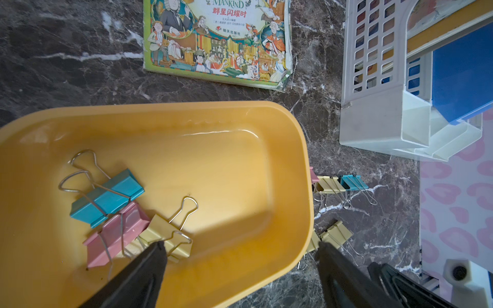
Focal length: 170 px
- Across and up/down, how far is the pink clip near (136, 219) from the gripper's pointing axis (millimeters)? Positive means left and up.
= [94, -32]
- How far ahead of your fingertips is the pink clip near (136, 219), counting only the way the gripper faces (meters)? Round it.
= 0.05
